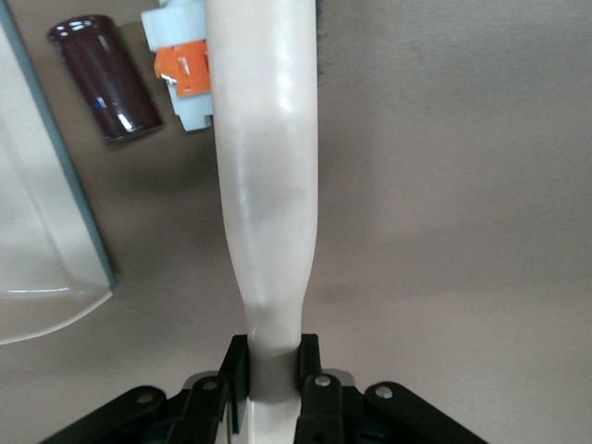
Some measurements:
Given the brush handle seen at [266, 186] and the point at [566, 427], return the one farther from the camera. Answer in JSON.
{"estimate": "point at [566, 427]"}
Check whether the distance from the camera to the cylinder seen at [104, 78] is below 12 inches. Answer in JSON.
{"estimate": true}
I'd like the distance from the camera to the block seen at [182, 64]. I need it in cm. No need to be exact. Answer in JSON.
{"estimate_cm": 16}
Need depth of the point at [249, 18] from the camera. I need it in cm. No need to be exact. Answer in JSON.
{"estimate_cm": 11}
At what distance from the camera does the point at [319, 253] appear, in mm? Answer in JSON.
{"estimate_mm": 207}
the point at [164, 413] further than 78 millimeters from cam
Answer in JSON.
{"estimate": true}
